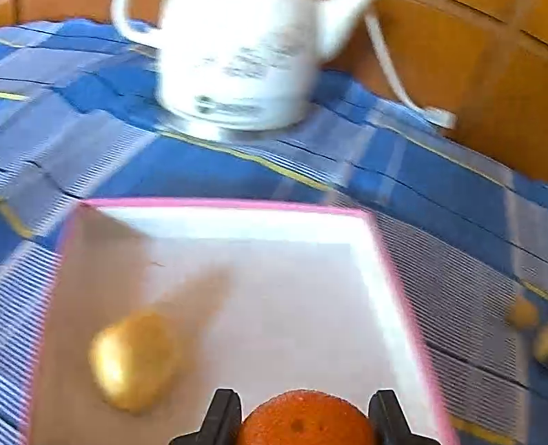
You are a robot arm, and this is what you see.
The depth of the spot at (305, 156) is 37 centimeters.
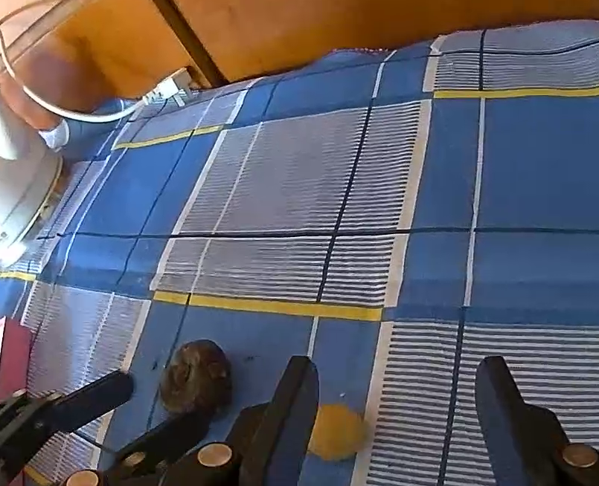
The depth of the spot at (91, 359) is 30 centimeters.
